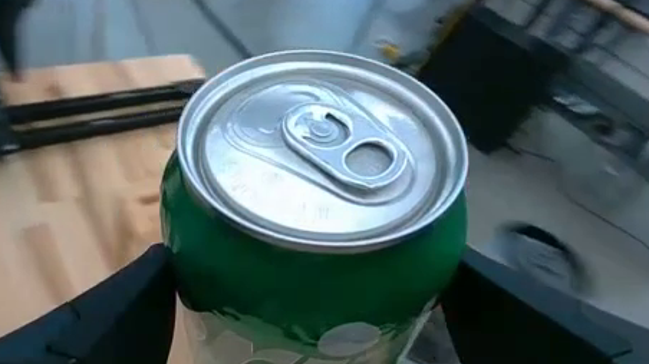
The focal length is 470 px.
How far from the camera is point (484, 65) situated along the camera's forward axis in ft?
7.827

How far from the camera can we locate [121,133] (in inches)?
26.75

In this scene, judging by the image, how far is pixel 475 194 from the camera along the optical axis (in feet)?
7.755

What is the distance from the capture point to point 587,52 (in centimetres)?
289.2

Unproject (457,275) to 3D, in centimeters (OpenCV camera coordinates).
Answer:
(2.6, 1.9, 9.8)

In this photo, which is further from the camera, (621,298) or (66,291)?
(621,298)

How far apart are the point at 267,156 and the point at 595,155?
11.179 ft

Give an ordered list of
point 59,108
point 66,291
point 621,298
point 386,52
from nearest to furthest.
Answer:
point 66,291, point 59,108, point 621,298, point 386,52

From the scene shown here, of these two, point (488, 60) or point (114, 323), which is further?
point (488, 60)

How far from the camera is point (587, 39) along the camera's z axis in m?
2.886

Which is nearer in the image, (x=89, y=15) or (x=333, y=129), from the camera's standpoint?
(x=333, y=129)

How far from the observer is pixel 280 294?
77 millimetres

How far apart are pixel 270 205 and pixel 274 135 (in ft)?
0.055

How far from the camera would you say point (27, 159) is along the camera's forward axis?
1.923ft

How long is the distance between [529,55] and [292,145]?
2.442 metres

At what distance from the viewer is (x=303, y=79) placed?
100 millimetres

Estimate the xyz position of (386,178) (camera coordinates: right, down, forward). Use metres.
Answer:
(0.011, -0.001, 0.083)

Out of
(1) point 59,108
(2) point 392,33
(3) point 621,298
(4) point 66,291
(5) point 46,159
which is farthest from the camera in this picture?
(2) point 392,33

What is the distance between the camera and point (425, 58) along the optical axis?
260.0cm

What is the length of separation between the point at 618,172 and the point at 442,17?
175.6 cm

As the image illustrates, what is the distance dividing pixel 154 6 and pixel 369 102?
2910 mm

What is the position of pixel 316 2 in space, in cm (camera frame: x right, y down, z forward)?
(-6.6, -131.8, 341.5)

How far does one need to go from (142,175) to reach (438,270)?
619 millimetres
